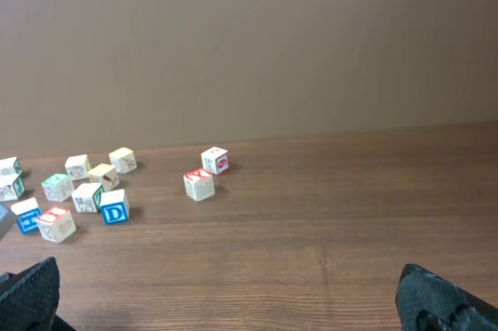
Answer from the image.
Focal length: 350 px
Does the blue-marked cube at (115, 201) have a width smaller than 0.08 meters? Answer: Yes
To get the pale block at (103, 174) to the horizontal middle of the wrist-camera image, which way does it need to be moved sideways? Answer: right
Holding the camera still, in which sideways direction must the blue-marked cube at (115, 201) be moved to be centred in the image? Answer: right
